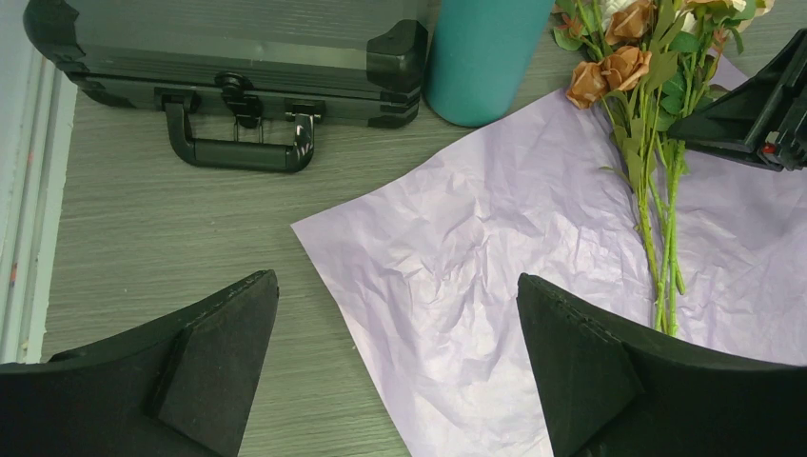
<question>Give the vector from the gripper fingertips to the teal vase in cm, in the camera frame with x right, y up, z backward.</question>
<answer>(7.0, 17.4, -17.1)</answer>
